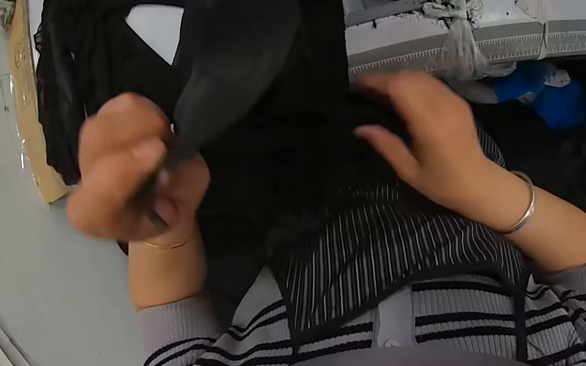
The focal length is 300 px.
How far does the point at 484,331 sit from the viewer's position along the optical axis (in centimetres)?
15.1

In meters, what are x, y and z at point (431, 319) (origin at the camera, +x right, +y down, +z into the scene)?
(0.093, 0.092, 0.174)

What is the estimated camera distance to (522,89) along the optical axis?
674 mm

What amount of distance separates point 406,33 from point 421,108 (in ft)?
0.290

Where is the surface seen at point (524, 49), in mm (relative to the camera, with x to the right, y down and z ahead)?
(231, -135, 215)

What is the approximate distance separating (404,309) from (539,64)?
0.917 metres

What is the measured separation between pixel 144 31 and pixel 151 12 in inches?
1.02

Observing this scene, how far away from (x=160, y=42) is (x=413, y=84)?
0.964 ft

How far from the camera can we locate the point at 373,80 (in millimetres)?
229

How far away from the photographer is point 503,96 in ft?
2.307

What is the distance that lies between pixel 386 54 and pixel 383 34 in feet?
0.067

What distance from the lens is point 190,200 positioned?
16.0cm

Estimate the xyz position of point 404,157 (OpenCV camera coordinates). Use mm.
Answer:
(93, -22, 241)

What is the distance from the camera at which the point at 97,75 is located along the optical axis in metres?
0.344

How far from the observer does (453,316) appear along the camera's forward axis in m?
0.170

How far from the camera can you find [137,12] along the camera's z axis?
319 mm

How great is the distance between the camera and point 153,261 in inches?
10.56
